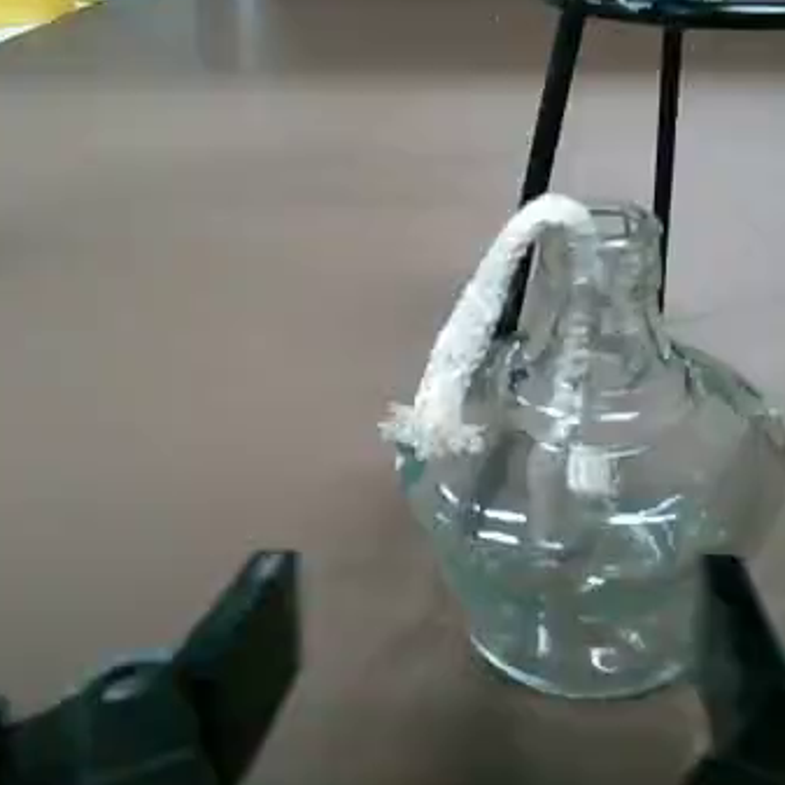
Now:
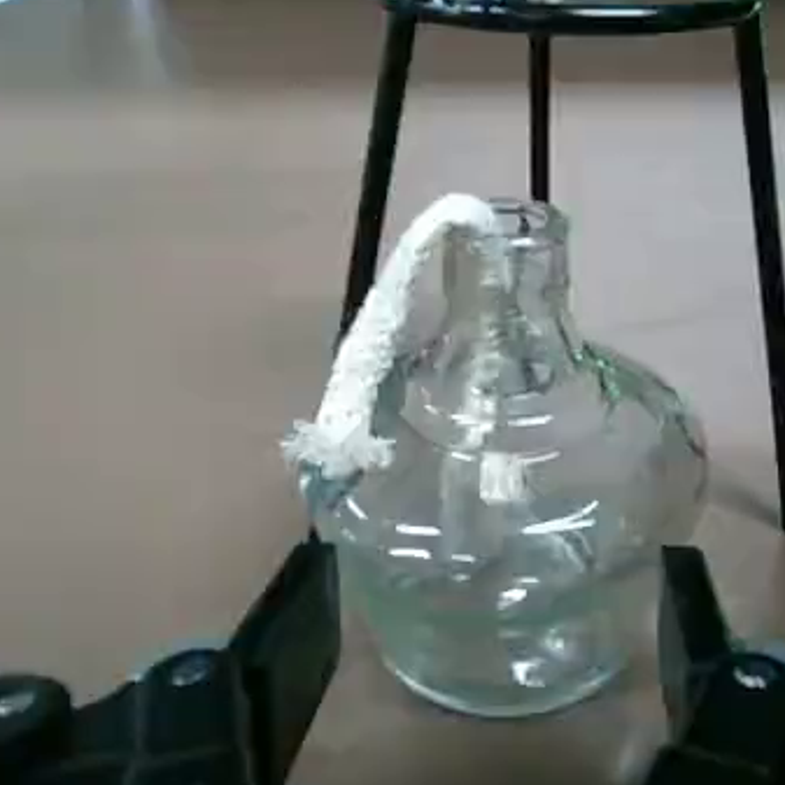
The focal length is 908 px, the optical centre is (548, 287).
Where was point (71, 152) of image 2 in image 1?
[203, 134]
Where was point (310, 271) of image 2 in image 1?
[435, 248]
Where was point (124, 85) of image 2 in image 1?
[244, 70]
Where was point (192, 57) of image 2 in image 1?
[303, 44]
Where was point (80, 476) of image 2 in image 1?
[247, 425]
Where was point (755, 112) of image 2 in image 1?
out of view
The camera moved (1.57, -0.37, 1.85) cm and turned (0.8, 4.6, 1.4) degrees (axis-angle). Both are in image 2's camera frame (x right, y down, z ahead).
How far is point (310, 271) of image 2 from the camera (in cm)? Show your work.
Same point in image 1: (435, 248)
Lens distortion: small
Corrected for the turn = (435, 248) rotated by (-0.8, -4.6, -1.4) degrees = (359, 264)
Parallax in x = 359 − 310 = 49 px
Pixels from centre = 359 − 548 = -189 px
Depth = (focal length × move right − pixels from centre × move ahead) ÷ parallax = (908 × 1.57 − (-189) × 1.85) ÷ 49 = (1425.56 − (-349.65)) ÷ 49 = 1775.21 ÷ 49 = 36.2 cm
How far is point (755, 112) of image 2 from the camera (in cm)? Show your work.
Same point in image 1: out of view, so can't triangulate
Estimated depth ≈ 18.7 cm
